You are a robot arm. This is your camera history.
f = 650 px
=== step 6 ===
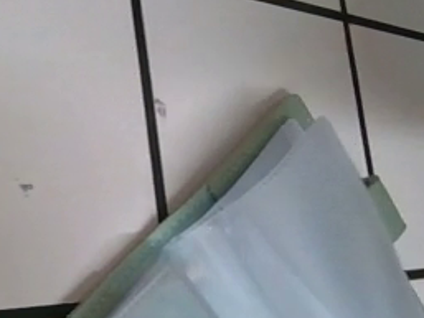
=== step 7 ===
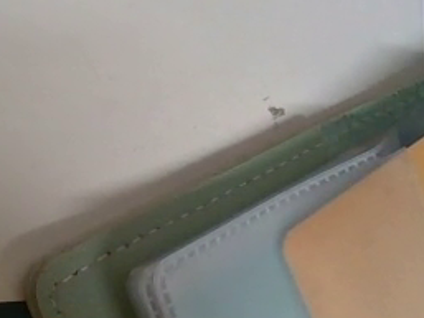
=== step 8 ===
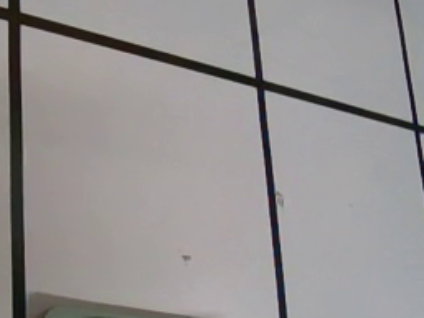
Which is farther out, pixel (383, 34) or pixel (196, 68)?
Farther: pixel (383, 34)
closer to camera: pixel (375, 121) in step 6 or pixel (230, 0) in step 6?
Pixel (230, 0) in step 6 is nearer the lens.
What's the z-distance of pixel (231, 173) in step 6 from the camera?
That's 8.0 inches.
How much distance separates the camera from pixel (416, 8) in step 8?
Roughly 13.8 inches from the viewpoint.
